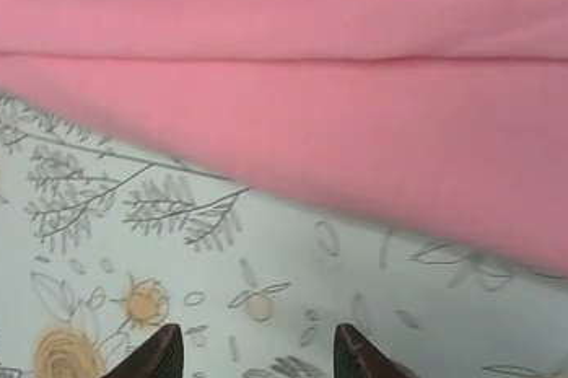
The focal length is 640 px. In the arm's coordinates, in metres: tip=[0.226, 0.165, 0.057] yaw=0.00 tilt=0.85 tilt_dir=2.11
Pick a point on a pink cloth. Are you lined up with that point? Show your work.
Pink cloth: at (513, 57)
Going straight down, the gripper lands at: (340, 297)
Offset right in the picture ~ 0.045 m
Offset up in the picture ~ 0.066 m
Picture right, in the arm's axes = (cos(yaw), sin(yaw)) = (cos(0.00), sin(0.00)) = (1.000, 0.000)
Picture up, in the arm's axes = (-sin(yaw), cos(yaw)) = (0.000, 1.000)
Move = offset right * picture right + offset up * picture up = 0.045 * (1.000, 0.000) + 0.066 * (0.000, 1.000) = (0.045, 0.066) m
New position = tip + move = (0.226, 0.165) + (0.045, 0.066) = (0.271, 0.231) m
Length of the move = sqrt(0.045**2 + 0.066**2) = 0.080 m
Lined up (within 0.02 m)? 0.080 >= 0.02, so no
